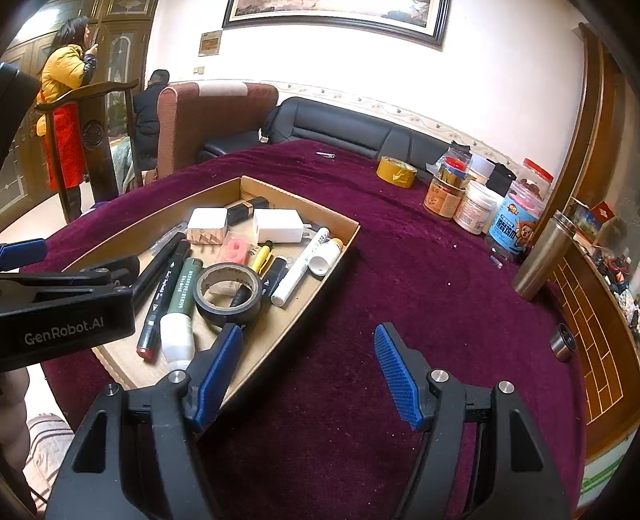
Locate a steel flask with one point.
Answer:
(539, 260)

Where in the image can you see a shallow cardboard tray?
(316,286)

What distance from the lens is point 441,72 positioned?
3.659 feet

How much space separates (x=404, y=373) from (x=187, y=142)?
1524 millimetres

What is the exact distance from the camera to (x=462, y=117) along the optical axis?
1.224 meters

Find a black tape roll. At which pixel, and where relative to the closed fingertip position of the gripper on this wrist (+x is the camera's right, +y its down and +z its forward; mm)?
(227, 291), offset (-79, -8, 100)

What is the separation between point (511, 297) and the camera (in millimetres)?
326

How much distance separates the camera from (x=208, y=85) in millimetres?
1077

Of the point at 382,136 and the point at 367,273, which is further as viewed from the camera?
the point at 382,136

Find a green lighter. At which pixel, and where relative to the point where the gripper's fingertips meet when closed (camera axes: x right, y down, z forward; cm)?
(184, 288), offset (-11.4, -1.2, 7.7)

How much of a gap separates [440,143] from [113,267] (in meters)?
1.714

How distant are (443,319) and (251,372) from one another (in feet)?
0.767

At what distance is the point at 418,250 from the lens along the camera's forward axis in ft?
1.211

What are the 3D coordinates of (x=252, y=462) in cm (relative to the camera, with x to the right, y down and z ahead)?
(-3.8, 13.6, 12.3)

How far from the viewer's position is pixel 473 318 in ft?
0.891

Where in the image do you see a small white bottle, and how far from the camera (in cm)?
(175, 340), 15.6 cm

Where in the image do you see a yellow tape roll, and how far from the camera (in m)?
[395,171], 0.584 m

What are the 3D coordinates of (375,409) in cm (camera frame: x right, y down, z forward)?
(5.5, 12.0, 17.0)

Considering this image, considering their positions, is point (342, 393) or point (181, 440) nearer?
point (181, 440)

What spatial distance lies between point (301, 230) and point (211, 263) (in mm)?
115

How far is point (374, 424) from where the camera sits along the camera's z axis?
160mm

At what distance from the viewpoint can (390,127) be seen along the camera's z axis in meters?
1.354

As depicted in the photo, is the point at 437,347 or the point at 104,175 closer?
the point at 437,347
